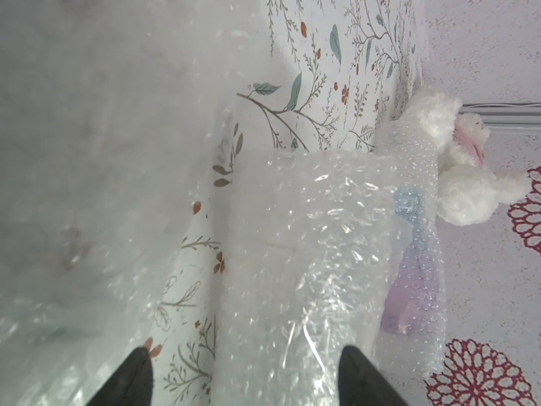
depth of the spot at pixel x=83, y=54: 0.088 m
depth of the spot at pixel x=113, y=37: 0.095 m
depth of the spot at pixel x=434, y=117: 0.381 m
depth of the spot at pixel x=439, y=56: 0.600 m
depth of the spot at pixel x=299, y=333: 0.128 m
